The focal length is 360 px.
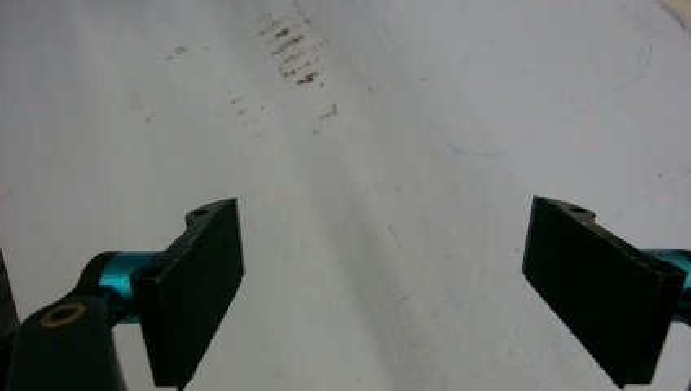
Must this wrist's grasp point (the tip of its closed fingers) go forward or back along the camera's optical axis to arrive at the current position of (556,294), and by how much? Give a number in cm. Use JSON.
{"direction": "back", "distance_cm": 2.3}

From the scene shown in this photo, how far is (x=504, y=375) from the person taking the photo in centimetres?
21.0

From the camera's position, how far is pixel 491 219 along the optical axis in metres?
0.23

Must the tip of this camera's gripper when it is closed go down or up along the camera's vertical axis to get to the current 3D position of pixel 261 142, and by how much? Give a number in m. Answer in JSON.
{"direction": "up", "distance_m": 0.044}

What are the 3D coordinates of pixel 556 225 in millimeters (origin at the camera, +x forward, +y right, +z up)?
(88, 53, -8)

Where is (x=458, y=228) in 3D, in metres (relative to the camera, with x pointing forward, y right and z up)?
(0.233, 0.075, -0.022)

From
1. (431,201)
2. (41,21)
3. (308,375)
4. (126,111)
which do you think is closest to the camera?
(308,375)

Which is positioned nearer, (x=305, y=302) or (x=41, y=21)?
(x=305, y=302)

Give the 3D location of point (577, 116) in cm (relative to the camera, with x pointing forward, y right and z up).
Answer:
(25.1, 16.6, 5.6)

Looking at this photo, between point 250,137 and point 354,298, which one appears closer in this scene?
point 354,298

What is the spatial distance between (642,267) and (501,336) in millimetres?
173

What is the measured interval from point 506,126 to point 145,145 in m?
0.26

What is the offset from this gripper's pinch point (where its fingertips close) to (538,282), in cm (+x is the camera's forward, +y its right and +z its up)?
(-1.5, 4.4, -1.8)

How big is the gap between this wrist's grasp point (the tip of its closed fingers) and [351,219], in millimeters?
125

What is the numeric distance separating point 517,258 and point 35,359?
9.29 inches

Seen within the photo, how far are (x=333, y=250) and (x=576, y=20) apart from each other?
0.26 meters

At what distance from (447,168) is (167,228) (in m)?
0.20

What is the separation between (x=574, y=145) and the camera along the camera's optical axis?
0.24 meters

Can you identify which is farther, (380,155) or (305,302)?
(380,155)

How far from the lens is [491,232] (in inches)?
9.12

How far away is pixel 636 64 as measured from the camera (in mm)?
260

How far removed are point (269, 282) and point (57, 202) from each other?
16.2 cm

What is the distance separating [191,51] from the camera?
0.900 ft

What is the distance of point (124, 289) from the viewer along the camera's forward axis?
0.231ft

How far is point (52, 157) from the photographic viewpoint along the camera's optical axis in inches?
10.05

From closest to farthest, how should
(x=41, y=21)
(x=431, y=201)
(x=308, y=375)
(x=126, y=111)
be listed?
(x=308, y=375), (x=431, y=201), (x=126, y=111), (x=41, y=21)

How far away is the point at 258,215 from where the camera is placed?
240 mm
